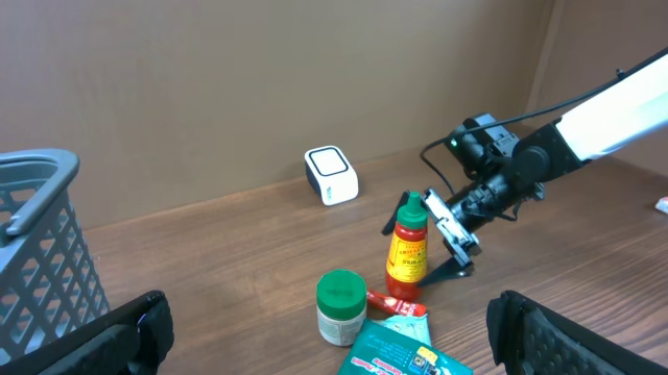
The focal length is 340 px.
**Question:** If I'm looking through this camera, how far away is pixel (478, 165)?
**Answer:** 45.2 centimetres.

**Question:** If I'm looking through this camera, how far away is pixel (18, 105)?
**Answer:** 55.5 centimetres.

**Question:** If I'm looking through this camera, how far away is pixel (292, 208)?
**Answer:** 73.3 centimetres.

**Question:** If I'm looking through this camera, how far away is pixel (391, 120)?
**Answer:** 89.3 centimetres.

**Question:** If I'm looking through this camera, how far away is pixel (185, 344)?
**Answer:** 46.6 centimetres.

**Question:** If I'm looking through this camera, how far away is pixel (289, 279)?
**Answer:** 56.1 centimetres.

